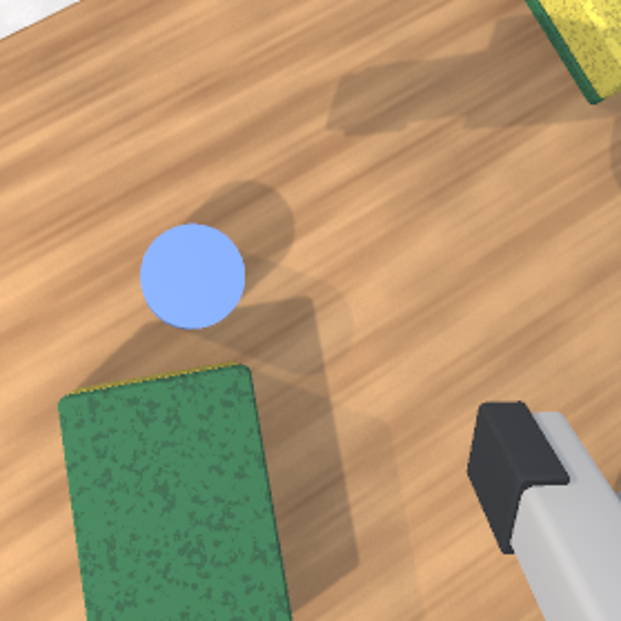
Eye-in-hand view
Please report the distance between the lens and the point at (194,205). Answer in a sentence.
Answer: In camera coordinates, the point at (194,205) has a depth of 24.1 centimetres.
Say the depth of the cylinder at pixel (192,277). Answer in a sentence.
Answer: In this image, the depth of the cylinder at pixel (192,277) is roughly 21.5 centimetres.
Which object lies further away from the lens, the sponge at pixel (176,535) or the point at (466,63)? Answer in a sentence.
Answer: Of the sponge at pixel (176,535) and the point at (466,63), the one with the larger depth is the point at (466,63).
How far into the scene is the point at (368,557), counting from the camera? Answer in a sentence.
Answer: The camera sees the point at (368,557) at a depth of 25.0 centimetres.
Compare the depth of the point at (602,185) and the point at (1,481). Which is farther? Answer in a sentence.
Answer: Checking the point at (602,185) against the point at (1,481), the farther from the camera turns out to be the point at (602,185).
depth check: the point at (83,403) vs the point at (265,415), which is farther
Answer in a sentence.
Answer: Depth comparison of the point at (83,403) and the point at (265,415): the farther is the point at (265,415).
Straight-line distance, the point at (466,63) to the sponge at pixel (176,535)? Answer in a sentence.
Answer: From the point at (466,63) to the sponge at pixel (176,535) it is 19.4 centimetres.
